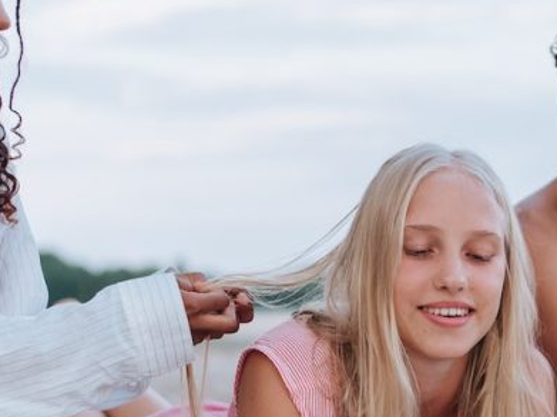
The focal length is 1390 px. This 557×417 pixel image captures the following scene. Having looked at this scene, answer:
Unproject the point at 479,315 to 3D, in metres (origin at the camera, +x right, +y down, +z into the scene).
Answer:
(0.49, 0.26, 3.40)

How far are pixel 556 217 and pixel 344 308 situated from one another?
1.28 m

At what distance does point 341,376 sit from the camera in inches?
136

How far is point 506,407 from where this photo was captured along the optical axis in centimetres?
352

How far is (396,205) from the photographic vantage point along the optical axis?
340cm

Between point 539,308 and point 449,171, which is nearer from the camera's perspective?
point 449,171

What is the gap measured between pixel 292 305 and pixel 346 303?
0.25 metres

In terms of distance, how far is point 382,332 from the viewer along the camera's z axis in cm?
339

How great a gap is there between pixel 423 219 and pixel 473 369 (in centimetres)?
48

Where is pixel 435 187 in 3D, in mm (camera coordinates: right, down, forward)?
(387, -53, 3432)

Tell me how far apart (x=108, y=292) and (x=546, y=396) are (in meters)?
1.22

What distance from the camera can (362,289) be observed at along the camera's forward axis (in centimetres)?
344

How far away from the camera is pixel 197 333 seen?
11.1 feet

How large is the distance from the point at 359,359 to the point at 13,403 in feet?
2.71

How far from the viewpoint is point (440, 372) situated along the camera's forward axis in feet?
11.6

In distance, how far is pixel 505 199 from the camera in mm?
3523

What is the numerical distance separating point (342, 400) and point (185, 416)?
3.63 ft

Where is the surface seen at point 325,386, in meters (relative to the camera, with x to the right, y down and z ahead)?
(0.11, 0.43, 3.40)

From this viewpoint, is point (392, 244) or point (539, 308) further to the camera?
point (539, 308)

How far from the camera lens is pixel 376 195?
11.4ft
